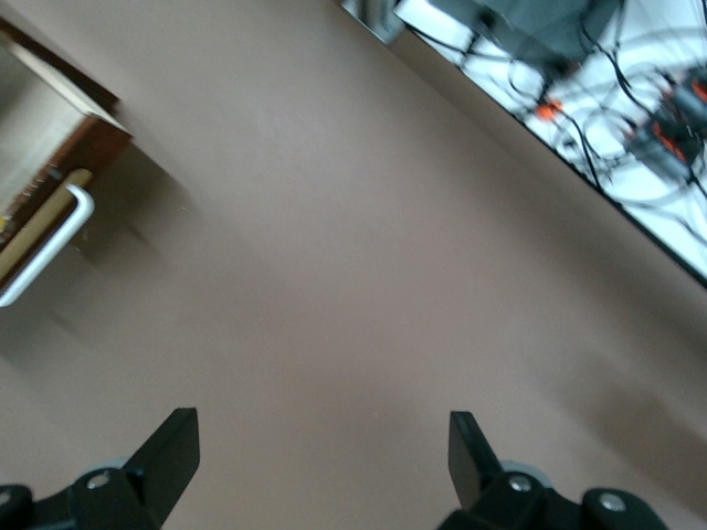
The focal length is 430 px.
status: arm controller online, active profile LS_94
does the camera sit more than 90 centimeters from the handle at (50, 248)
(Y/N)
N
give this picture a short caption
gripper view over a plain floor
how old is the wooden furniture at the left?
can't tell from a photo
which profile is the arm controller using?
it's using profile LS_94.
Where along the depth axis is pixel (263, 263), counting from the camera? I need it in centimetres.
approximately 61.7 centimeters
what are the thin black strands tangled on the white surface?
cables
